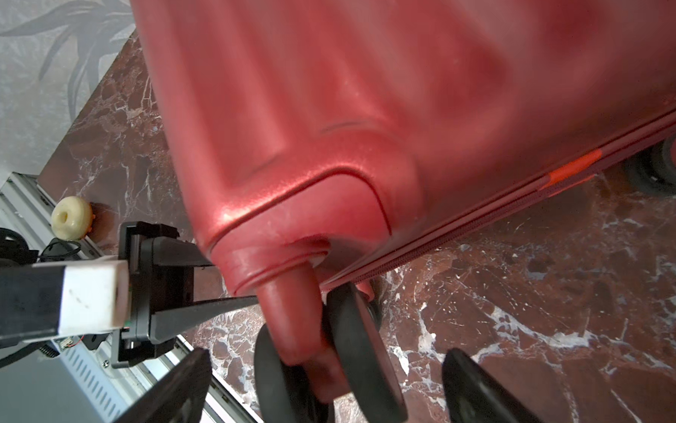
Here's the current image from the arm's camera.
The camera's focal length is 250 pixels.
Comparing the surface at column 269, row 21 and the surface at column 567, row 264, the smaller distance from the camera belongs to the surface at column 269, row 21.
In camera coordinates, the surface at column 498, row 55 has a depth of 0.078 m.
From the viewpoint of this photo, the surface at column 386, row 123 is 0.080 m away.
